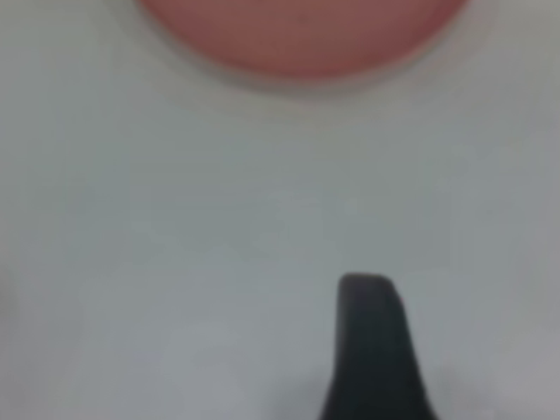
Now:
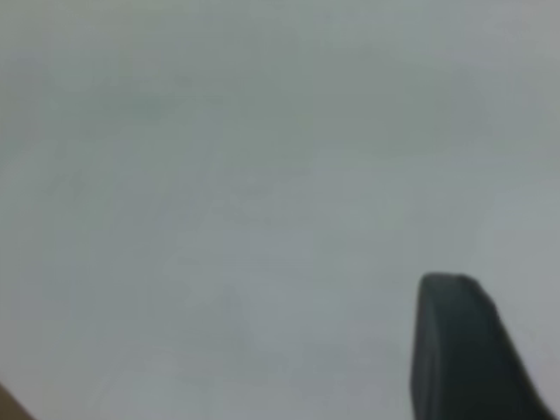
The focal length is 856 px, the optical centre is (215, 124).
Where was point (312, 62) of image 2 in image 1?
[276, 163]
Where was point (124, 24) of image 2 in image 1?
[71, 98]
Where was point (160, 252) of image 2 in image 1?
[87, 375]
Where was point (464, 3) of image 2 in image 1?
[449, 110]
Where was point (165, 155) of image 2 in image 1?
[103, 259]
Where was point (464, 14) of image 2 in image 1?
[447, 123]
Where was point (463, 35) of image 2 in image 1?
[444, 148]
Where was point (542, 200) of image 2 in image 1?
[511, 350]
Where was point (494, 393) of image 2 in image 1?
on the gripper
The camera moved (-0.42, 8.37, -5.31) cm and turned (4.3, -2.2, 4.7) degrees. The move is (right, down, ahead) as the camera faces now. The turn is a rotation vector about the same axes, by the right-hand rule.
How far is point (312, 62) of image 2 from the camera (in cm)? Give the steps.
In image 1: (276, 163)
Lens distortion: small
Without the rotation = (276, 163) rotated by (-4.3, 2.2, -4.7) degrees = (315, 221)
Shift in y = 221 - 62 = 159 px
Pixels from centre = 221 - 124 = 97 px
Depth = (focal length · move down - pixels from centre · move ahead) / shift = (856 · 8.37 - 97 · (-5.31)) / 159 = (7164.72 - (-515.07)) / 159 = 7679.79 / 159 = 48.3 cm
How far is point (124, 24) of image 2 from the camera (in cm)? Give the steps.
In image 1: (71, 98)
Lens distortion: small
Without the rotation = (71, 98) rotated by (-4.3, 2.2, -4.7) degrees = (105, 173)
Shift in y = 173 - 24 = 149 px
Pixels from centre = 173 - 124 = 49 px
Depth = (focal length · move down - pixels from centre · move ahead) / shift = (856 · 8.37 - 49 · (-5.31)) / 149 = (7164.72 - (-260.19)) / 149 = 7424.91 / 149 = 49.8 cm
